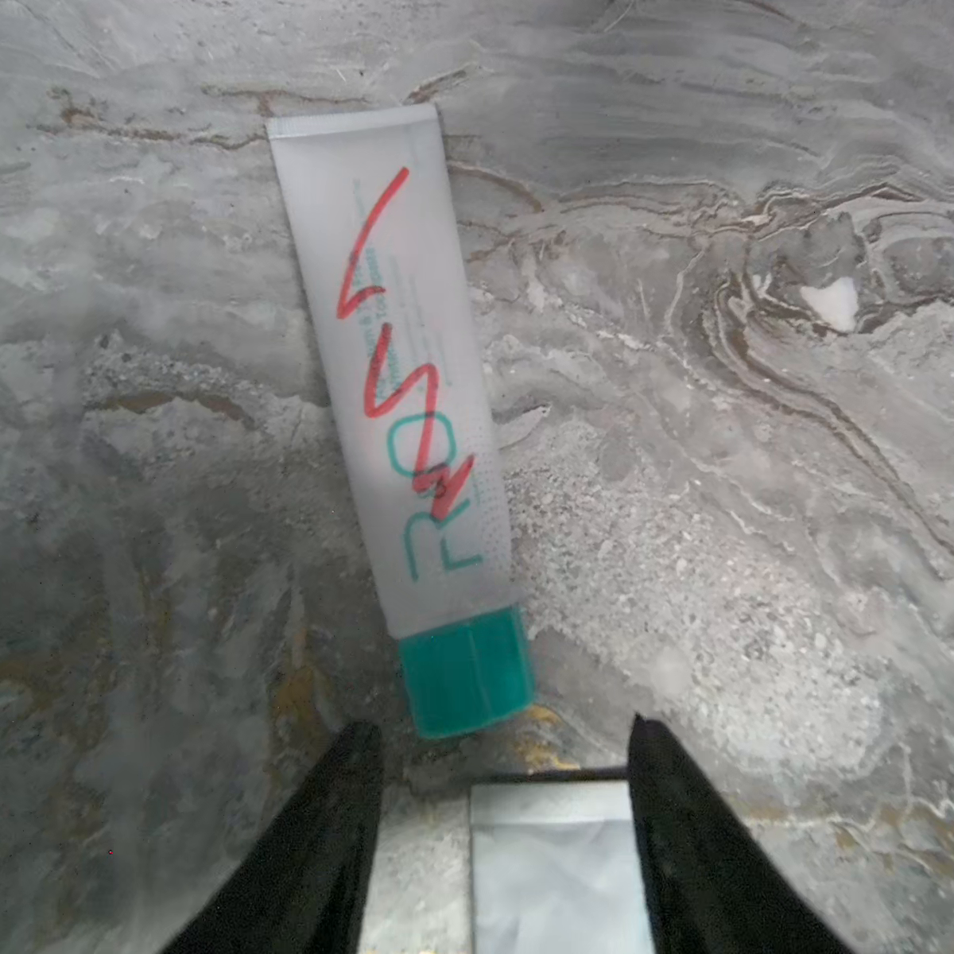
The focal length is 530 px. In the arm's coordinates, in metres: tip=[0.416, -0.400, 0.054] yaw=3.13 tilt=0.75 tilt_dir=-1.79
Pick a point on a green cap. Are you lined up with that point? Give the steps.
Green cap: at (469, 684)
Going straight down, the gripper lands at: (487, 727)
Error right in the picture ≈ -0.005 m
Error up in the picture ≈ 0.009 m
Picture right, in the arm's axes = (cos(yaw), sin(yaw)) = (cos(3.13), sin(3.13)) = (-1.000, 0.012)
Picture up, in the arm's axes = (-sin(yaw), cos(yaw)) = (-0.012, -1.000)
Move = error right × picture right + error up × picture up = -0.005 × (-1.000, 0.012) + 0.009 × (-0.012, -1.000) = (0.005, -0.009) m
New position = tip + move = (0.416, -0.400) + (0.005, -0.009) = (0.421, -0.409) m
Distance to move = √(0.005² + (-0.009)²) = 0.010 m
Lined up (within 0.02 m)? 0.010 < 0.02, so yes
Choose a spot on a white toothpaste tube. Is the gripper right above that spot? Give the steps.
White toothpaste tube: at (358, 164)
Going straight down, the gripper lands at: (487, 727)
Error right in the picture ≈ -0.040 m
Error up in the picture ≈ 0.144 m
Picture right, in the arm's axes = (cos(yaw), sin(yaw)) = (cos(3.13), sin(3.13)) = (-1.000, 0.012)
Picture up, in the arm's axes = (-sin(yaw), cos(yaw)) = (-0.012, -1.000)
Move = error right × picture right + error up × picture up = -0.040 × (-1.000, 0.012) + 0.144 × (-0.012, -1.000) = (0.038, -0.144) m
New position = tip + move = (0.416, -0.400) + (0.038, -0.144) = (0.454, -0.544) m
Distance to move = √(0.038² + (-0.144)²) = 0.149 m
Lined up (within 0.02 m)? 0.149 ≥ 0.02, so no
